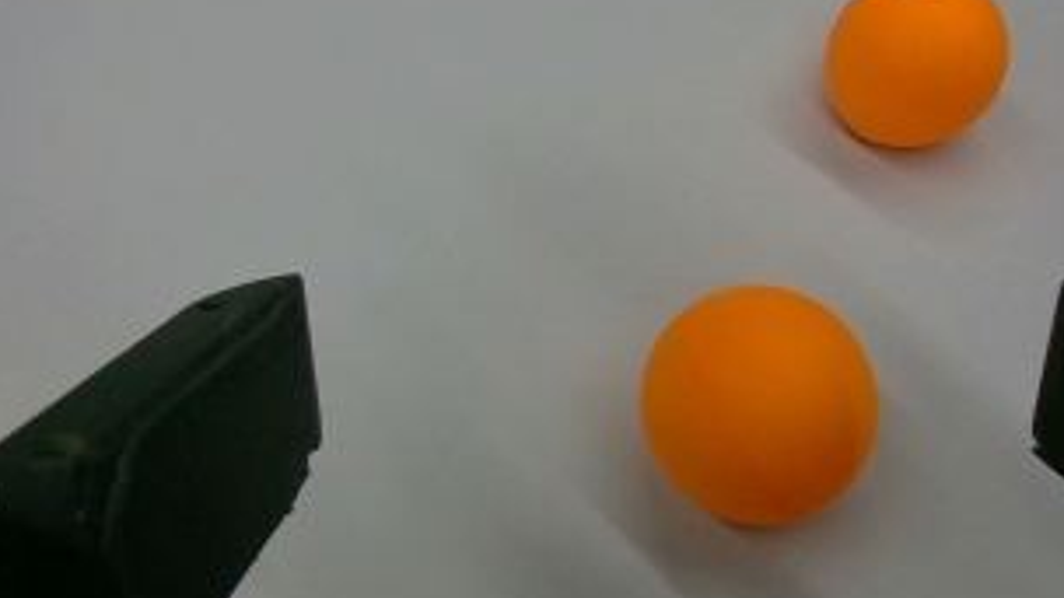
Q: How wide is the orange ball near column 757, row 382 where the fingers would close on it?
A: About 3.7cm.
Q: Guess how far the orange ball near column 757, row 382 is from the lens.
A: About 11.6cm.
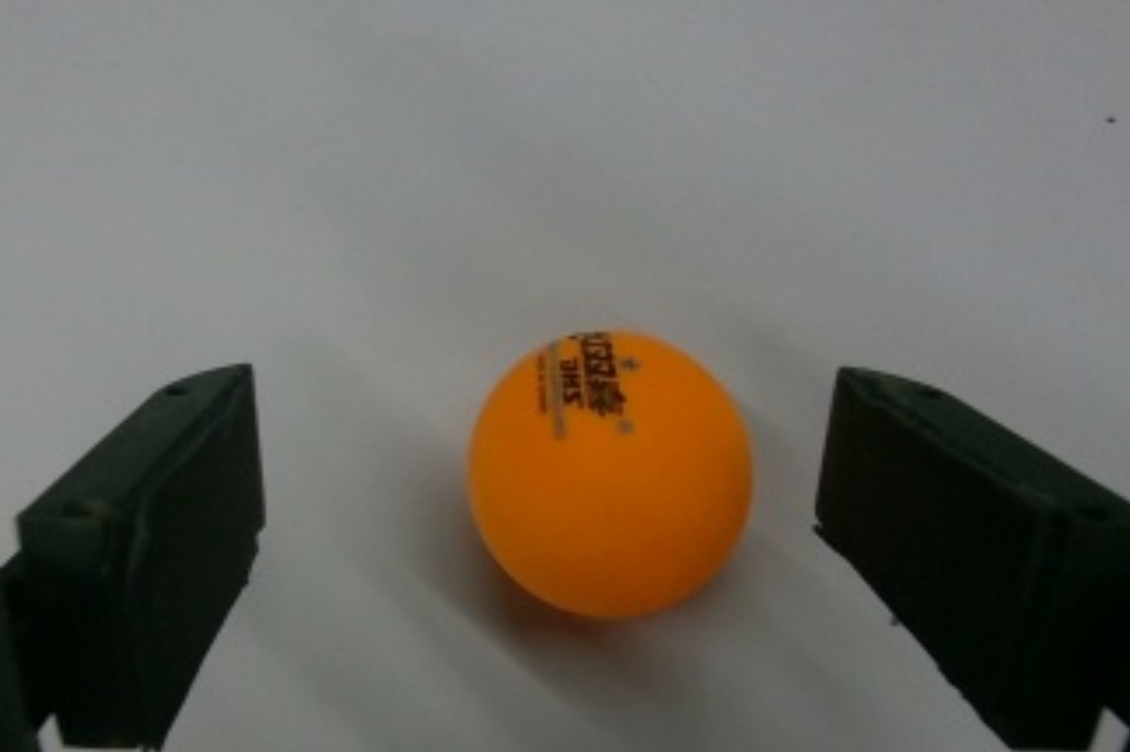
Q: How wide is the smooth orange ball where the fingers would close on it?
A: About 3.6cm.
Q: Guess how far the smooth orange ball is from the lens.
A: About 9.1cm.
